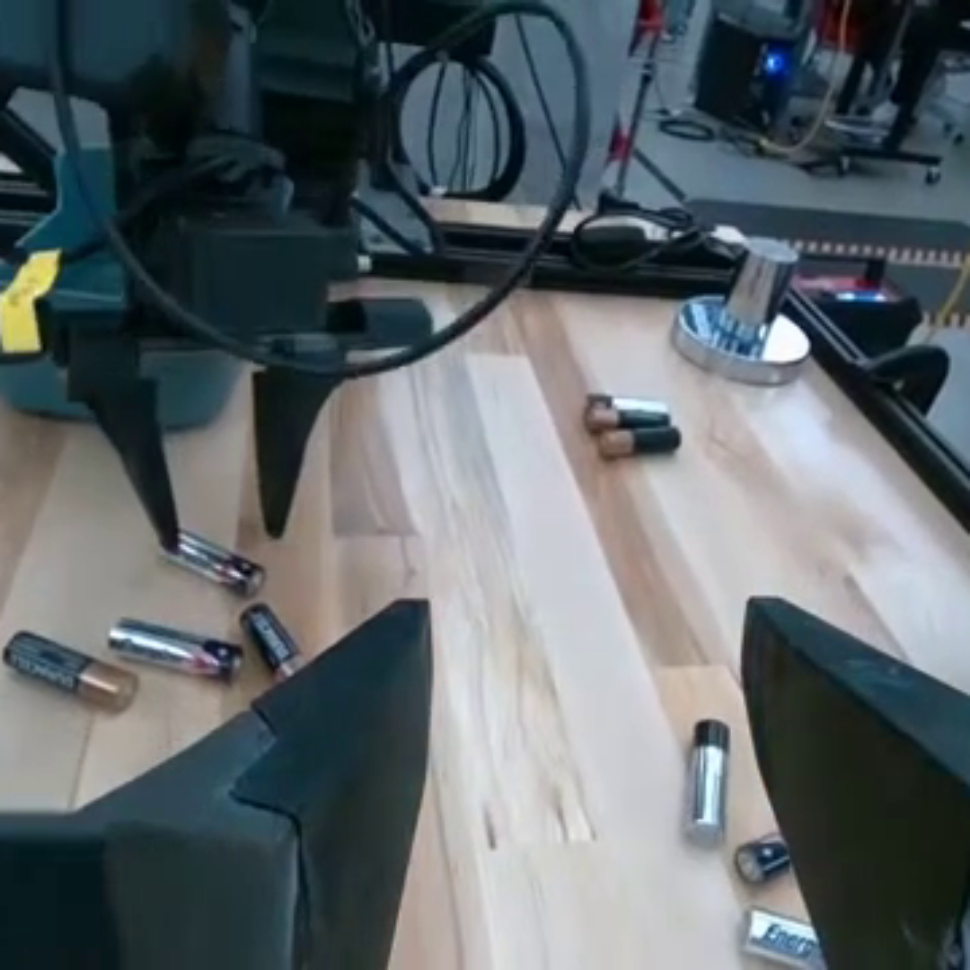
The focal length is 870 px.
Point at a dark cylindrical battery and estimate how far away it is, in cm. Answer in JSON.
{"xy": [36, 656], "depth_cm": 31.5}
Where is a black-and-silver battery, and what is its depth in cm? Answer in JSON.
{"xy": [203, 556], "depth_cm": 37.3}
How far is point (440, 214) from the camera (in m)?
0.744
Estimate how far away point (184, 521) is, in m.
0.403
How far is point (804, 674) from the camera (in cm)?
8.4
